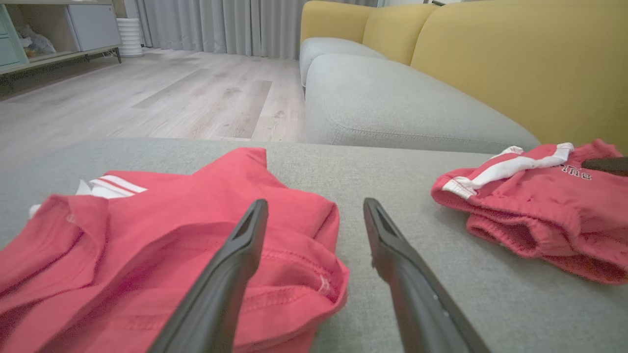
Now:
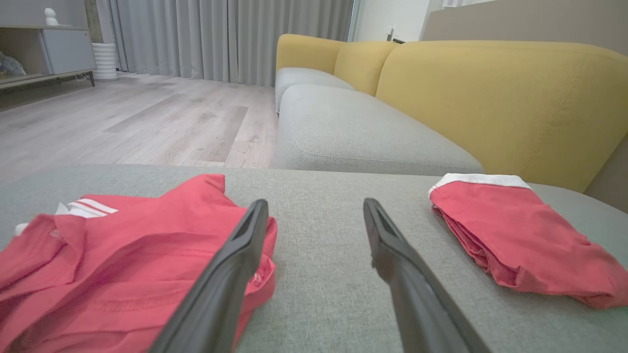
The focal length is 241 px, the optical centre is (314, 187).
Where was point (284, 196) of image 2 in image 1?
[332, 175]
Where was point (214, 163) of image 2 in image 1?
[241, 139]
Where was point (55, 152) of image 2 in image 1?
[87, 129]
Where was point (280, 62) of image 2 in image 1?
[305, 32]
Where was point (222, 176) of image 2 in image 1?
[262, 150]
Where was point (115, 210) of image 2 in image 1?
[143, 188]
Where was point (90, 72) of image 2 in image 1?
[116, 49]
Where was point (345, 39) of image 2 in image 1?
[375, 4]
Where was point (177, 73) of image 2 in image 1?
[200, 48]
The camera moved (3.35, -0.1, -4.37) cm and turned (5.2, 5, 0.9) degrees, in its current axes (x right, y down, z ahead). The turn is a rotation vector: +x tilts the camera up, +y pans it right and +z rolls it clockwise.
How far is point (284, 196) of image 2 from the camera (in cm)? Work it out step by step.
In image 1: (332, 175)
Lens distortion: small
Corrected for the turn = (332, 175) rotated by (-5.2, -5, -0.9) degrees = (311, 197)
Parallax in x = 311 - 284 = 27 px
Pixels from centre = 311 - 314 = -3 px
Depth = (focal length · move right - pixels from centre · move ahead) / parallax = (241 · 3.35 - (-3) · (-4.37)) / 27 = (807.35 - 13.11) / 27 = 794.24 / 27 = 29.4 cm
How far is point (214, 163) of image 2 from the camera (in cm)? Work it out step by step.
In image 1: (241, 139)
Lens distortion: small
Corrected for the turn = (241, 139) rotated by (-5.2, -5, -0.9) degrees = (218, 162)
Parallax in x = 218 - 214 = 4 px, too small to triangulate
Depth ≈ 115.7 cm
